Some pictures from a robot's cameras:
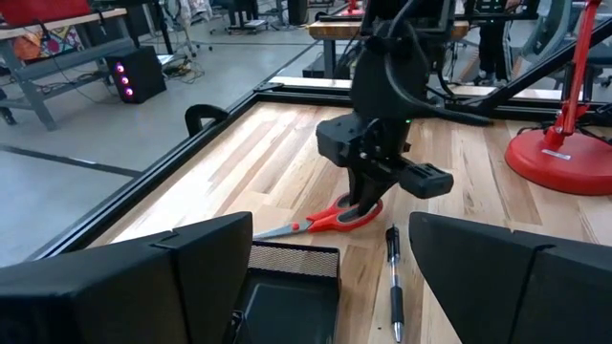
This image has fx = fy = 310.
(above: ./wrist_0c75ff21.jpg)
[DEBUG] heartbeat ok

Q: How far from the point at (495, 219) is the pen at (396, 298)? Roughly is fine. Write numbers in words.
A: nineteen centimetres
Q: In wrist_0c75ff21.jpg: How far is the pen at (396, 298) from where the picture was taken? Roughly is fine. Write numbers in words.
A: thirty-one centimetres
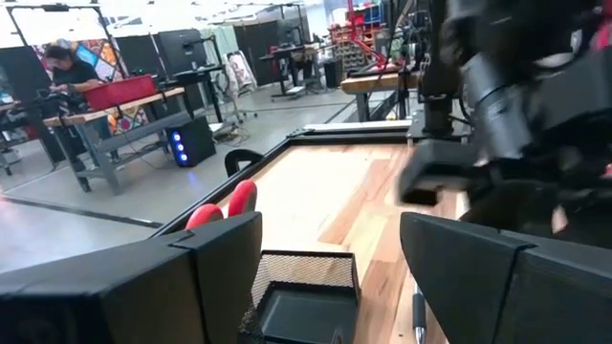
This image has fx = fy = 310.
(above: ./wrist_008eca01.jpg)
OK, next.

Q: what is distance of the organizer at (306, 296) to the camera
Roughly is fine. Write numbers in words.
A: thirty-four centimetres
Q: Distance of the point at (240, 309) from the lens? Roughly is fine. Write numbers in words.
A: nine centimetres
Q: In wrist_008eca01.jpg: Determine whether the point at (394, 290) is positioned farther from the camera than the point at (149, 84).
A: no
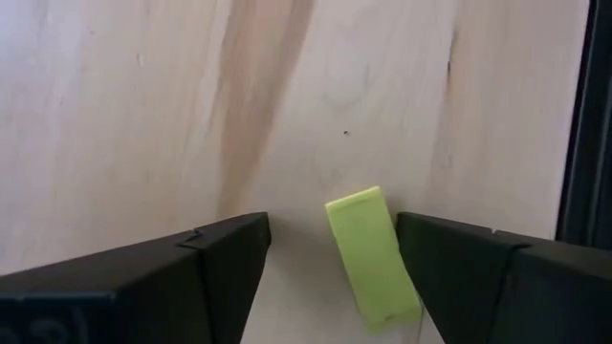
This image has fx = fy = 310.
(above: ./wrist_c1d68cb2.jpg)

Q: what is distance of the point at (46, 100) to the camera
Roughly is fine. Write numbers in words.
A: eleven centimetres
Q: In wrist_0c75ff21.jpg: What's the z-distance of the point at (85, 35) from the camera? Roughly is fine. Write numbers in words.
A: three hundred twenty-seven centimetres
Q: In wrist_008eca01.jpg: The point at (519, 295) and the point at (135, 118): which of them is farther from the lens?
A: the point at (135, 118)
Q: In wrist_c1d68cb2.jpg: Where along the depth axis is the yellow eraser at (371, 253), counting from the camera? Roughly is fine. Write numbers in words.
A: eleven centimetres
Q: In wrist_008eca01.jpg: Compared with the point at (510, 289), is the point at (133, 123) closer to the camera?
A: no
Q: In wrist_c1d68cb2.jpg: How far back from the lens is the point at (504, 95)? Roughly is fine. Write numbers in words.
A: eleven centimetres
